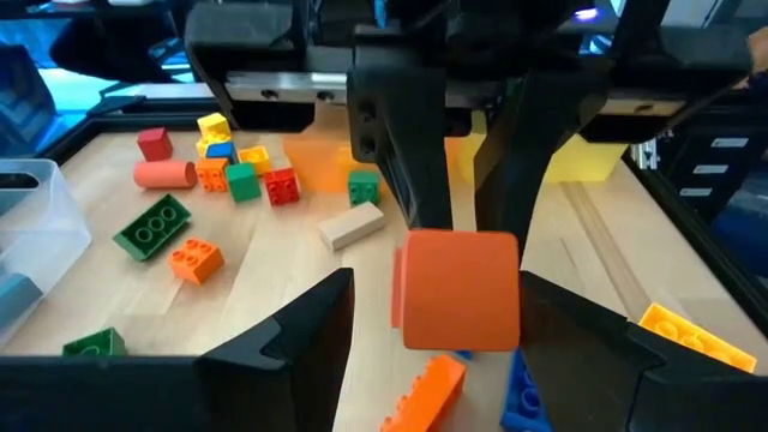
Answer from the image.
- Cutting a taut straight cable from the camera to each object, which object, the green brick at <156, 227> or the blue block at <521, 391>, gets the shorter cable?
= the blue block
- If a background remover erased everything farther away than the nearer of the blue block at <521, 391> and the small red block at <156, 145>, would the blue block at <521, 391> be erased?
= no
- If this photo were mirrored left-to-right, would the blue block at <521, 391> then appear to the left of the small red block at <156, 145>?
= yes
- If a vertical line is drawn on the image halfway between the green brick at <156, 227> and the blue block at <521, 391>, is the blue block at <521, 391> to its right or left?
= right
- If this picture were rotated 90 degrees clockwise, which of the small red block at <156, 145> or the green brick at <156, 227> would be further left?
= the green brick
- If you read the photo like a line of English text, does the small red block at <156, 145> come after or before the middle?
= before
